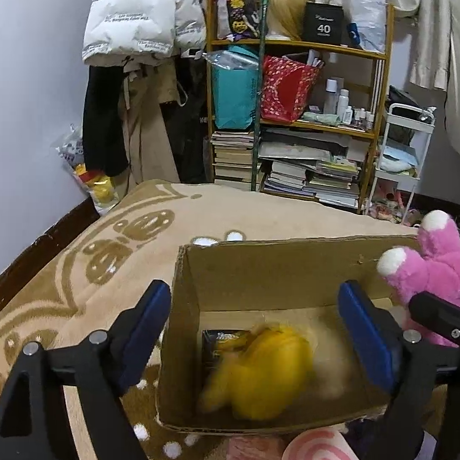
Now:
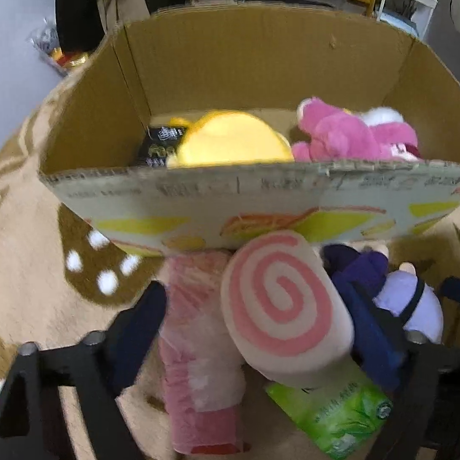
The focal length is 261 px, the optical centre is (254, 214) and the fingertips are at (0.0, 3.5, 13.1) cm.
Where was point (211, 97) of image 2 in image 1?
[254, 301]
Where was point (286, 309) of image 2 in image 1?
out of view
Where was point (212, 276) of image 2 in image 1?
[267, 453]
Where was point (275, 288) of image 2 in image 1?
out of view
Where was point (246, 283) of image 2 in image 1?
out of view
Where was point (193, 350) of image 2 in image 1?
out of view
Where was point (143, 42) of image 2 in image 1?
[200, 265]
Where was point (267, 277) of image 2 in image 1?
[315, 458]
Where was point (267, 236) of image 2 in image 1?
[312, 431]
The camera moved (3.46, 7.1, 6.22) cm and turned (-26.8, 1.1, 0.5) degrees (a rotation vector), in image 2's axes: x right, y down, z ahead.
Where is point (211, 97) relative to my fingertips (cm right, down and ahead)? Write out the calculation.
Match in image 1: (254, 301)
Lens distortion: too large to triangulate
Depth by eye ≈ 21.9 cm
Right of the camera ≈ -3.9 cm
Down from the camera ≈ -10.7 cm
Offset = (right, down, depth) − fingertips = (-3.9, -10.7, 21.9) − (0.0, 3.5, 13.1) = (-3.9, -14.2, 8.8) cm
Is that point where the fingertips would close? no
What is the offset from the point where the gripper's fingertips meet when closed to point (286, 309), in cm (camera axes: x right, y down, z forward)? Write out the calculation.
Match in image 1: out of view, so can't triangulate
Depth by eye ≈ 10.6 cm
Right of the camera ≈ 1.4 cm
Down from the camera ≈ 4.1 cm
Offset = (right, down, depth) − fingertips = (1.4, 4.1, 10.6) − (0.0, 3.5, 13.1) = (1.4, 0.6, -2.5) cm
Is that point where the fingertips would close? maybe
